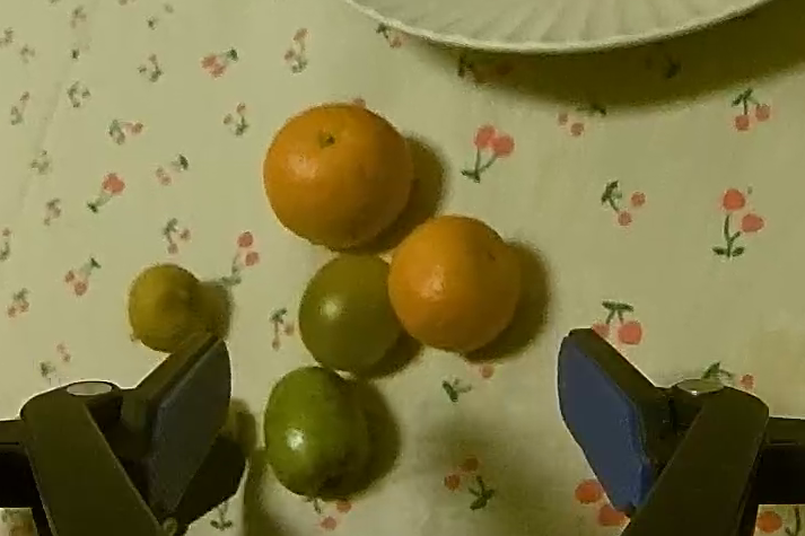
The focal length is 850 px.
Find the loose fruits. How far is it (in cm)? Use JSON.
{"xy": [339, 175], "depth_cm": 22.4}
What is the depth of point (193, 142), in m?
0.298
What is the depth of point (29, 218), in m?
0.311
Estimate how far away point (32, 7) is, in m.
0.403
